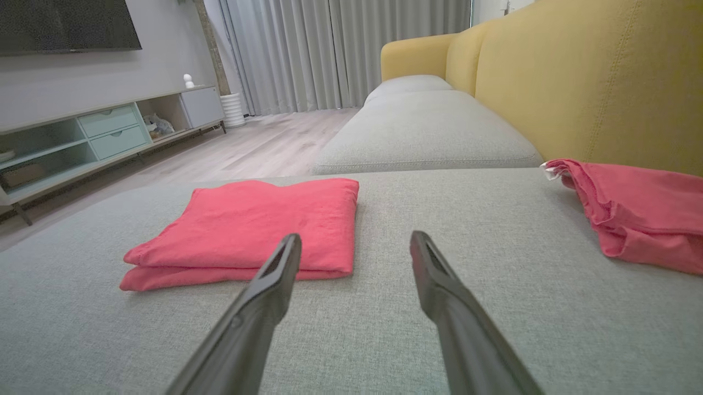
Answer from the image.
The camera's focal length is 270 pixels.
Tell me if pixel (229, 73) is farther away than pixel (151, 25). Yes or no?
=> yes
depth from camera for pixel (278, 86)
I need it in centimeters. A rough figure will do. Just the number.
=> 363
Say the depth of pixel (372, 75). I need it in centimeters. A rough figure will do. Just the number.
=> 336
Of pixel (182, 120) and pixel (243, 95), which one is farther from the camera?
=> pixel (243, 95)
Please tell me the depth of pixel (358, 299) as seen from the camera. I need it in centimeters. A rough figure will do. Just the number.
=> 21
